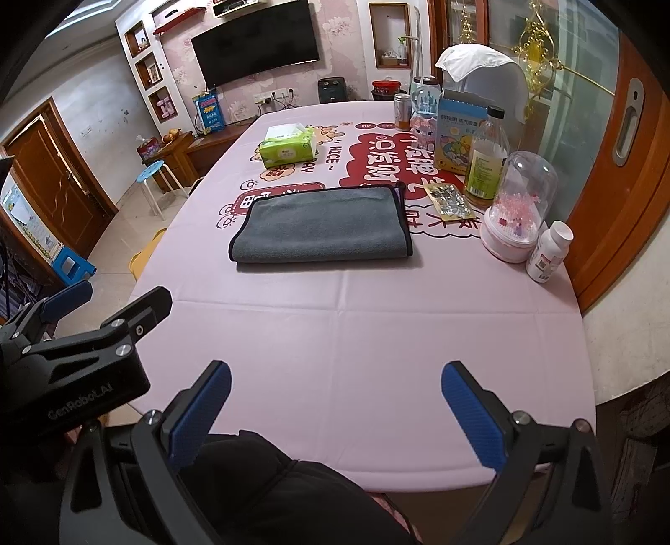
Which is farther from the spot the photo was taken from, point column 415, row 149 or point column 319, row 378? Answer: point column 415, row 149
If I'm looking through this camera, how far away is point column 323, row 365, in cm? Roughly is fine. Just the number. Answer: 31
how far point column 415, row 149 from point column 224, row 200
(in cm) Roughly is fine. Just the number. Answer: 50
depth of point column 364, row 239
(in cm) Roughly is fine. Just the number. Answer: 39
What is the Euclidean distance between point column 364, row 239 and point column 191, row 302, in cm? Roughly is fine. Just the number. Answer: 31
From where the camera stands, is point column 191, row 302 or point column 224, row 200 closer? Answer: point column 191, row 302
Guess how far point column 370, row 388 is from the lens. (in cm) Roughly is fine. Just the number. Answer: 29
